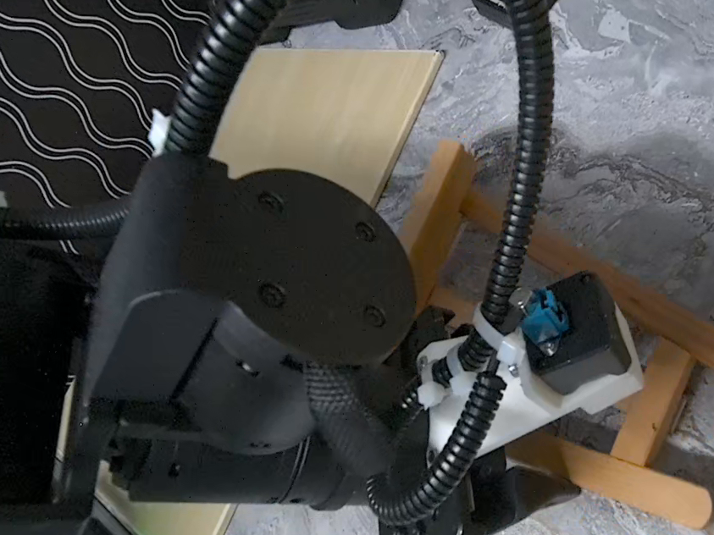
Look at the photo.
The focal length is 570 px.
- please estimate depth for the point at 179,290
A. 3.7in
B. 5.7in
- B
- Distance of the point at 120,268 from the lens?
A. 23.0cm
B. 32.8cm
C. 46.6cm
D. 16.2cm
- D
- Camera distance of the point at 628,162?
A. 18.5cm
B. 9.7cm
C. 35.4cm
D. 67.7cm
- C
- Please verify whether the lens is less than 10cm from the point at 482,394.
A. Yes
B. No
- B
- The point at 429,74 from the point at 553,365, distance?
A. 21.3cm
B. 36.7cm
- B
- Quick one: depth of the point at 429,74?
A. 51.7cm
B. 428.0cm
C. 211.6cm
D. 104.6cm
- A
